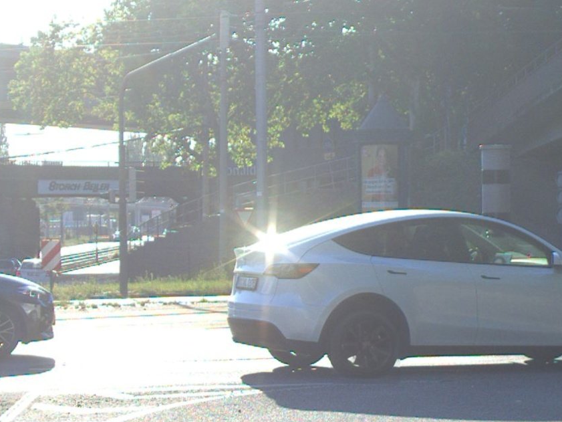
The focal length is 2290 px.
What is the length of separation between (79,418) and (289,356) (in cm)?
597

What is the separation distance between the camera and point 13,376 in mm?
22692

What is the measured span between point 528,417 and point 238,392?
10.8 feet

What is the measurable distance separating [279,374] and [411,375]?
1.32 m

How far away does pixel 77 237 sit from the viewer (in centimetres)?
5746

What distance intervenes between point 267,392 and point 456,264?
3125mm

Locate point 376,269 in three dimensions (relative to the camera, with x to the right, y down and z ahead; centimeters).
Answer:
(94, 56, 2243)

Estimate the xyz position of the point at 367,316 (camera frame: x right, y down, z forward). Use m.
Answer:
(0.85, 1.03, 22.48)

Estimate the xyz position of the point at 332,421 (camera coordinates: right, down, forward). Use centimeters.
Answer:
(40, 161, 1766)

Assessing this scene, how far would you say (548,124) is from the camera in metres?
78.4

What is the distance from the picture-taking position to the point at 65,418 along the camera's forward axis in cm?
1782

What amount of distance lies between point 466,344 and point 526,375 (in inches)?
28.0

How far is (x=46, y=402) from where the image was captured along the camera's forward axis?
19.3 meters

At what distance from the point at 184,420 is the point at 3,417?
4.70 ft

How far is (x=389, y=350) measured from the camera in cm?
2244

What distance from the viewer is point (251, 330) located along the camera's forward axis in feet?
72.2

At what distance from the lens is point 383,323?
22.3 m

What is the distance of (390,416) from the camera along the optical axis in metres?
18.0
